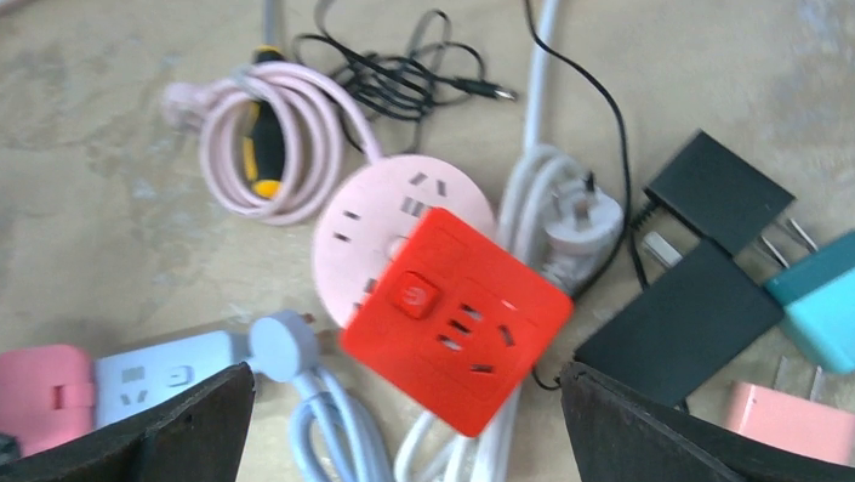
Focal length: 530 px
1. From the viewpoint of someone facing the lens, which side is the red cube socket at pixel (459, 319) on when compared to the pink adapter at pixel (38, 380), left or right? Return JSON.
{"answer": "left"}
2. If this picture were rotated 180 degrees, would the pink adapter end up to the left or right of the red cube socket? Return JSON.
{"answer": "right"}
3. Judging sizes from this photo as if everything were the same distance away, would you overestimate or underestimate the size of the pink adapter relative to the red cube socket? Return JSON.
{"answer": "underestimate"}
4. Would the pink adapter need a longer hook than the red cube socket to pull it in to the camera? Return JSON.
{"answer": "yes"}
